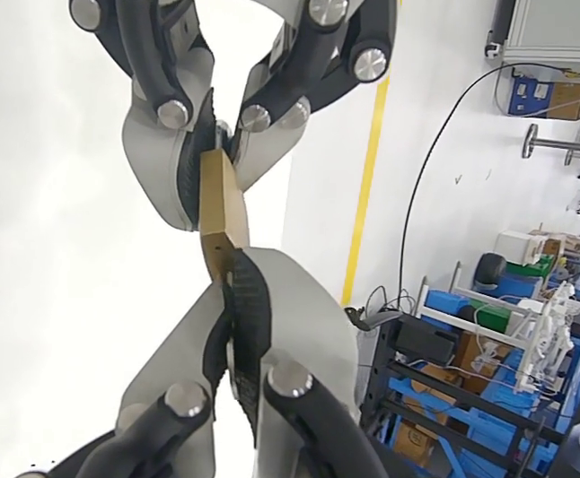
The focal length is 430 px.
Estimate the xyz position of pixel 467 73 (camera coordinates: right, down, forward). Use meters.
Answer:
(1.046, -0.971, 2.790)

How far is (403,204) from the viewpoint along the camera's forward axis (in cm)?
255.4

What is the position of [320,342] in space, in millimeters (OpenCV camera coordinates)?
(8, 24, 103)

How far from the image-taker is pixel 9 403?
0.28m

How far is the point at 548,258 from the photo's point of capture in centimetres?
488.2

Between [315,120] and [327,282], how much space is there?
0.76 metres

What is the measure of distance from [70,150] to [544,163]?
5.64 metres

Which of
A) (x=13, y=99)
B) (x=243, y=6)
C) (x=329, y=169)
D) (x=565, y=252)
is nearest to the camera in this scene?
(x=13, y=99)

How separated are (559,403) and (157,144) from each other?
394.2 cm

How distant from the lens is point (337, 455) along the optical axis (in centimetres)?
7.6

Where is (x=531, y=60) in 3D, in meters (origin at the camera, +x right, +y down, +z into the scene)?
(1.442, -1.066, 2.865)

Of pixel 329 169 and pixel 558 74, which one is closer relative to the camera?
pixel 329 169

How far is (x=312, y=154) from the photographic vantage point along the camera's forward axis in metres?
1.77

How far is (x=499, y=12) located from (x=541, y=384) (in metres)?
2.31

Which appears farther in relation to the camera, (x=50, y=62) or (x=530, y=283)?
(x=530, y=283)

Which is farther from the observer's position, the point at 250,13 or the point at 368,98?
the point at 368,98

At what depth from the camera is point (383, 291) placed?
2623 mm

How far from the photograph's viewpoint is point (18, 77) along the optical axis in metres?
0.24

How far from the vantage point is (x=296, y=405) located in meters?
0.08

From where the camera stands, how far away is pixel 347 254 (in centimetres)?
219.3

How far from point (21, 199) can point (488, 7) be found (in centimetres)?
316.6

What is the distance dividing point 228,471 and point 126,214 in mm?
381

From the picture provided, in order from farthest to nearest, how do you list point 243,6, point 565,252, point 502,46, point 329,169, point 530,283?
point 565,252 → point 530,283 → point 502,46 → point 329,169 → point 243,6
